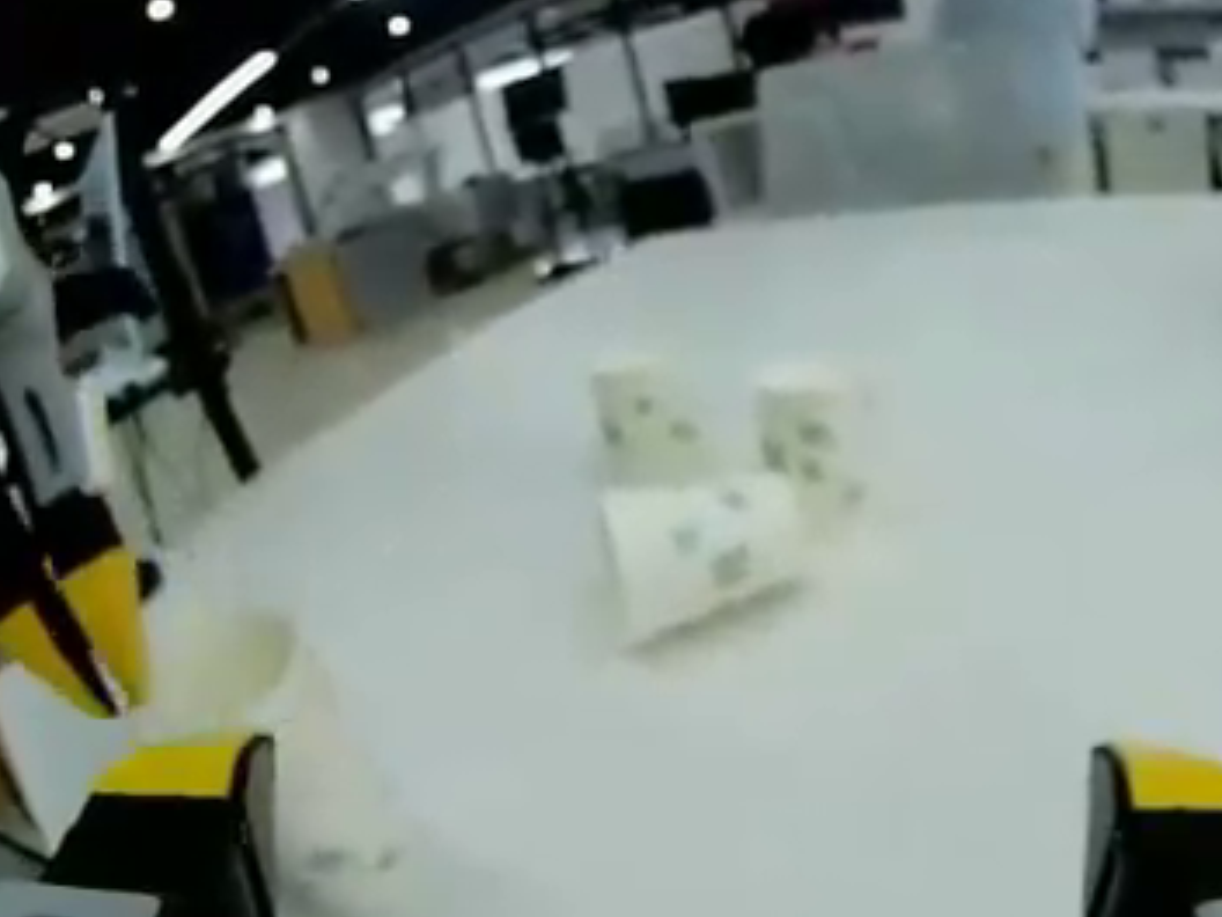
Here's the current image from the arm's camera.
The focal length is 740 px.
What gripper opening do I need for the paper cup @ <699, 550>? Report lengths in cm. 5.5
What depth does the camera see the paper cup @ <699, 550> at? Report lengths in cm. 29.7
